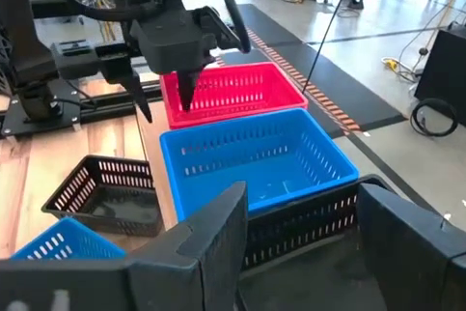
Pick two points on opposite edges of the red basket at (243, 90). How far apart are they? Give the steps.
True size ≈ 15.9 cm
Edge pixels: (165, 102), (291, 82)
Size in pixels = √((291 - 165)² + (102 - 82)²) = 128 px
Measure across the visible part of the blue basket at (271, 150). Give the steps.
True size ≈ 15.3 cm
Edge pixels: (169, 179), (337, 147)
Size in pixels = √((337 - 169)² + (179 - 147)²) = 171 px
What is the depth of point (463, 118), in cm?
220.0
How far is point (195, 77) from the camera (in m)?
0.352
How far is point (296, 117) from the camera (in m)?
0.349
